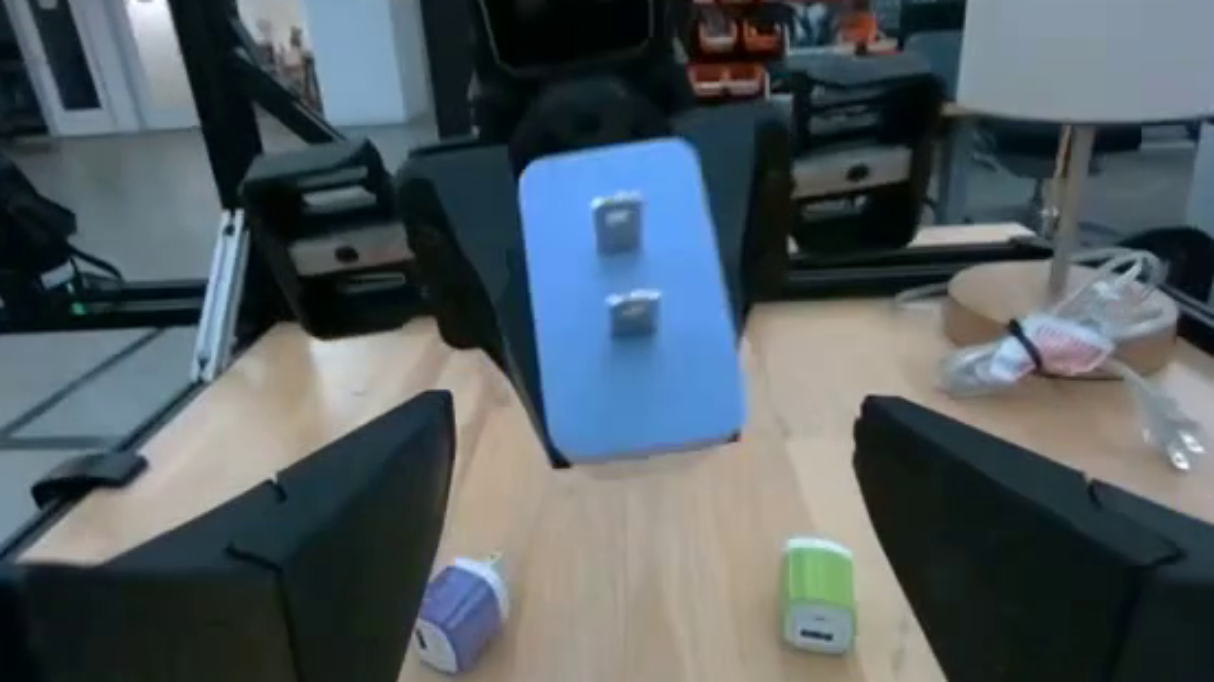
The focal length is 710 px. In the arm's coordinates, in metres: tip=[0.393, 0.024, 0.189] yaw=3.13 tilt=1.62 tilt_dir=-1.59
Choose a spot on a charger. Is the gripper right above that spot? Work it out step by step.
Charger: pixel (819, 597)
Going straight down, the gripper lands at: (650, 417)
Offset right in the picture: about 0.073 m
Offset up in the picture: about 0.136 m (as if seen from straight overhead; perspective puts the point's pixel below the landing spot)
Picture right, in the arm's axes = (cos(yaw), sin(yaw)) = (cos(3.13), sin(3.13)) = (-1.000, 0.012)
Picture up, in the arm's axes = (-sin(yaw), cos(yaw)) = (-0.012, -1.000)
Move = offset right * picture right + offset up * picture up = 0.073 * (-1.000, 0.012) + 0.136 * (-0.012, -1.000) = (-0.075, -0.135) m
Target = tip + move = (0.393, 0.024) + (-0.075, -0.135) = (0.318, -0.111) m
Distance to move = sqrt((-0.075)^2 + (-0.135)^2) = 0.154 m
Lined up (within 0.02 m)? 0.154 >= 0.02, so no
